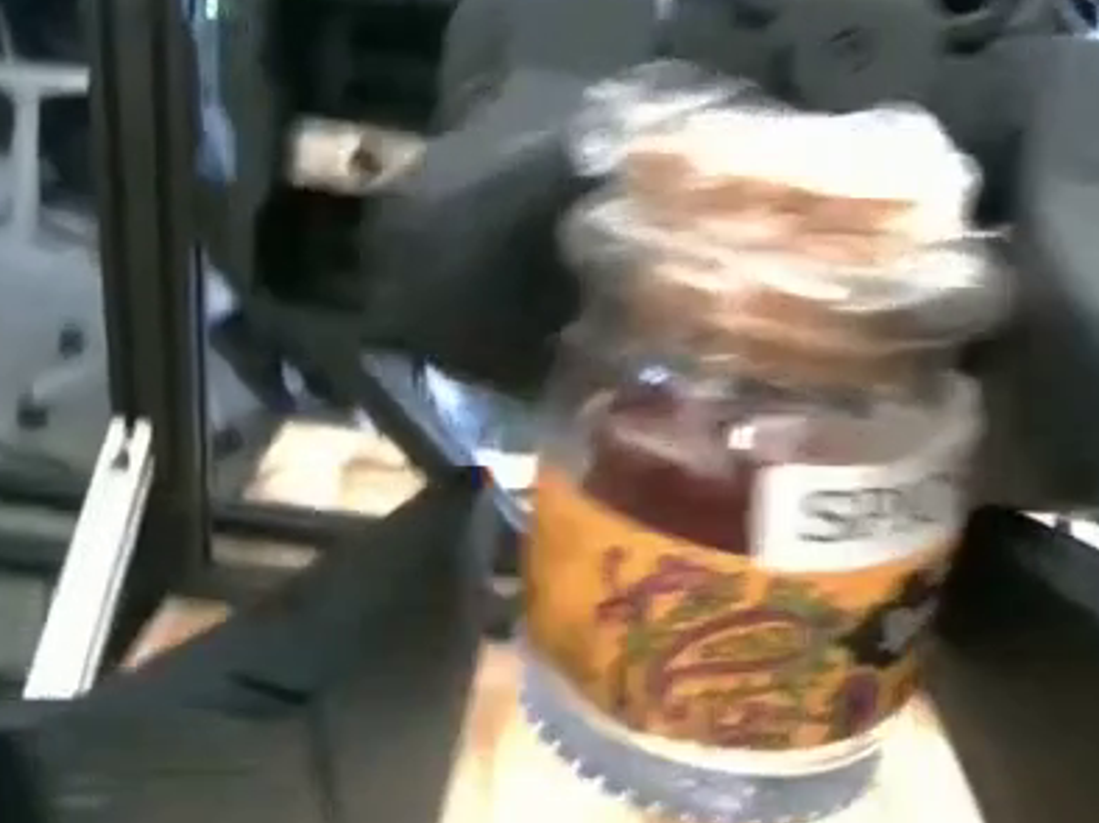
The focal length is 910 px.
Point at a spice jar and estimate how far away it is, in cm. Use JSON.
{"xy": [760, 436], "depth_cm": 7.7}
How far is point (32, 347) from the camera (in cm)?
235.0
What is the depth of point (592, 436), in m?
0.08
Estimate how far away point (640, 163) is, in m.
0.08
